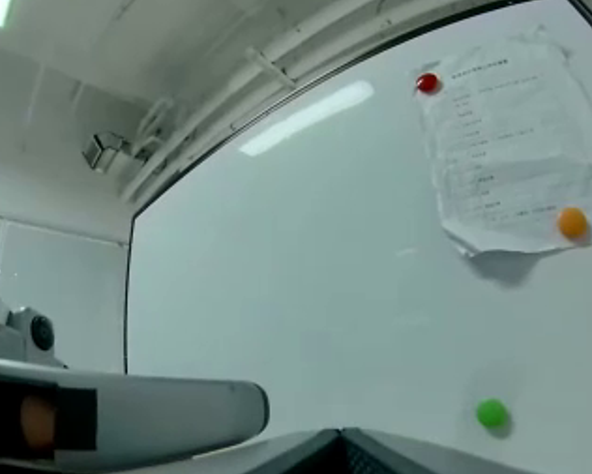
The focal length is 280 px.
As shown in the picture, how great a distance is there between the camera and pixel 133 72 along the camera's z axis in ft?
7.755

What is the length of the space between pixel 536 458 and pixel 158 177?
9.201 feet

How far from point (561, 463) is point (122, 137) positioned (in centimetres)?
326.1

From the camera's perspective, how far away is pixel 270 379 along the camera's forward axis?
38.3 centimetres

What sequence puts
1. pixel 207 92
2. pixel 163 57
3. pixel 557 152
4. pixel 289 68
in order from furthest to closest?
pixel 163 57 → pixel 207 92 → pixel 289 68 → pixel 557 152

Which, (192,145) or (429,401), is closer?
(429,401)

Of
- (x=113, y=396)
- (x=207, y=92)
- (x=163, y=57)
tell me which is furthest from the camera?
(x=163, y=57)

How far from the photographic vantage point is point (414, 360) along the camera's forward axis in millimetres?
267

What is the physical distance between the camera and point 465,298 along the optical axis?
25.4cm

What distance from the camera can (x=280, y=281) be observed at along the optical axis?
420 mm

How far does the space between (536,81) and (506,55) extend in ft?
0.200

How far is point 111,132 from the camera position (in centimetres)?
253.8

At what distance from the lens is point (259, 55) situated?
1556mm

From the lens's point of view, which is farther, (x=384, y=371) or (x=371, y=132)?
(x=371, y=132)

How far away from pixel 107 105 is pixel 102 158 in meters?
0.595

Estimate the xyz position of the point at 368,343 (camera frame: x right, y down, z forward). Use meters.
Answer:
(0.084, 0.124, 0.307)

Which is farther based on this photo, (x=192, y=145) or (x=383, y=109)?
(x=192, y=145)

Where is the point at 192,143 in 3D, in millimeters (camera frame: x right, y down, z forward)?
(-792, -725, 2159)

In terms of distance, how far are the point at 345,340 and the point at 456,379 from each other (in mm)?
139

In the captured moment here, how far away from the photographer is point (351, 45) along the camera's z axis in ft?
4.785

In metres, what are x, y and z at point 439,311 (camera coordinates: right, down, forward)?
(0.151, 0.076, 0.267)

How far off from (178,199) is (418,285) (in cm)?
61.2

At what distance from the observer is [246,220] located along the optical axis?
509 mm
